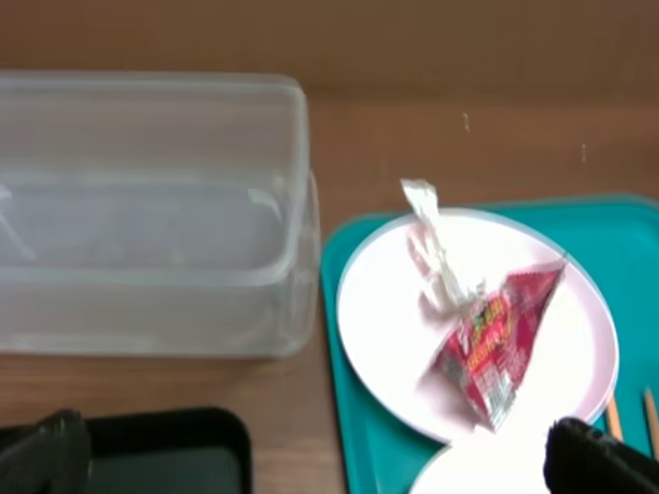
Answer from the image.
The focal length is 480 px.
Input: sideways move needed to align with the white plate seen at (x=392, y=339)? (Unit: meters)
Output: Close to 0.050 m right.
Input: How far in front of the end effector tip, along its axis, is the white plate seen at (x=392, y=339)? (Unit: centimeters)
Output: Roughly 20.4 cm ahead of the tips.
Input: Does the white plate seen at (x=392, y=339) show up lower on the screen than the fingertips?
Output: No.
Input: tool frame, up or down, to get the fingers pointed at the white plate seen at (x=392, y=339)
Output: It's down in the gripper's frame.
